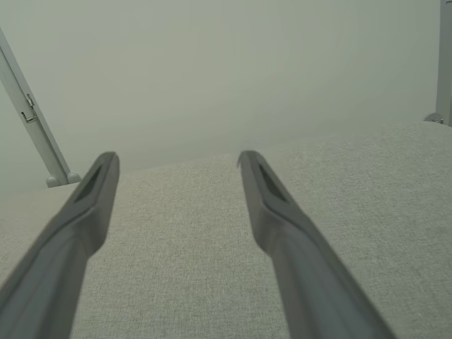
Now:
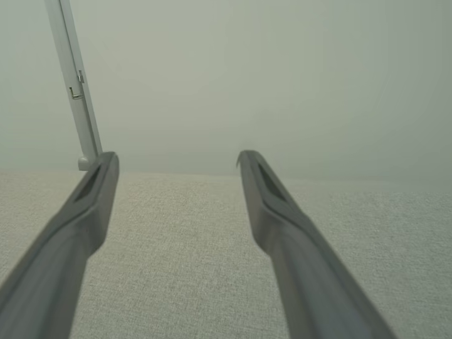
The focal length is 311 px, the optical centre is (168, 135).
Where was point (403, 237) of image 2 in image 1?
[317, 179]
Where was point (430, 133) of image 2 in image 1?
[349, 86]
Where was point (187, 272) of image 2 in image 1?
[143, 249]
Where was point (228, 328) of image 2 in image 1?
[178, 284]
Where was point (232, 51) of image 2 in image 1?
[164, 49]
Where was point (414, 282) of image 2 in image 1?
[324, 212]
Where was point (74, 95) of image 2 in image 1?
[28, 119]
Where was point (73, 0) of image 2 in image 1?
[5, 29]
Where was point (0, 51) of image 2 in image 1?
out of view
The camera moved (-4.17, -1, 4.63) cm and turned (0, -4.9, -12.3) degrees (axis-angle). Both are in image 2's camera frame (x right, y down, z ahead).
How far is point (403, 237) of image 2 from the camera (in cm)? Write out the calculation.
In image 1: (317, 179)
Lens distortion: too large to triangulate
Depth by eye ≈ 29.8 cm
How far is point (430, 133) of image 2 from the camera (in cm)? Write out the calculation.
In image 1: (349, 86)
Lens distortion: too large to triangulate
Depth by eye ≈ 57.0 cm
